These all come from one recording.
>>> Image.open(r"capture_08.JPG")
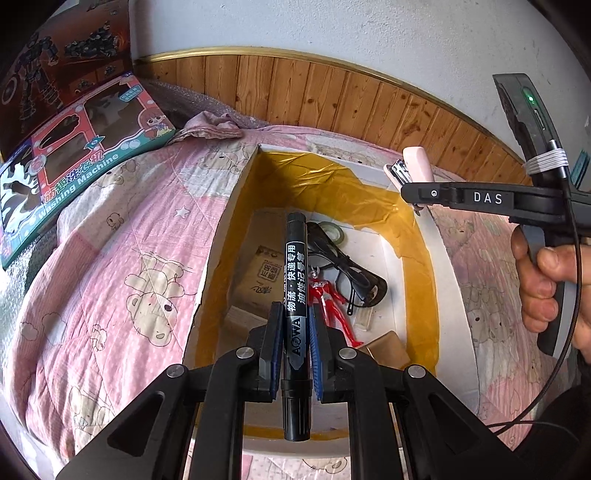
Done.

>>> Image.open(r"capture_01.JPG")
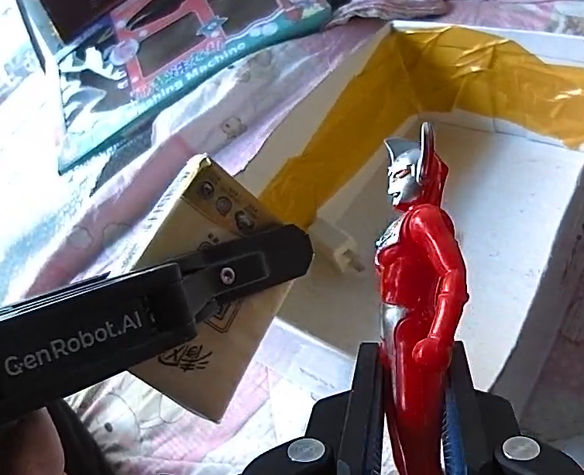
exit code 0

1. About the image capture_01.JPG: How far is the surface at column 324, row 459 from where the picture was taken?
around 7.9 cm
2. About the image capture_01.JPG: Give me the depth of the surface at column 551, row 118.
around 37.6 cm
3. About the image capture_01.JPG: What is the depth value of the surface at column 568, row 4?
around 54.4 cm
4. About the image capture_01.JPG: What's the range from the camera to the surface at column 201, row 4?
around 72.5 cm
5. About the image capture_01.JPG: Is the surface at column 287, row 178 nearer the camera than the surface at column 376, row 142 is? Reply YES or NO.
YES
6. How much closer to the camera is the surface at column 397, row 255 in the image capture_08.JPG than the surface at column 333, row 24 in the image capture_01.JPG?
35.0 cm
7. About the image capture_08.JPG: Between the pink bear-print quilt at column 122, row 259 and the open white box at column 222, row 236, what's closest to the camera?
the open white box
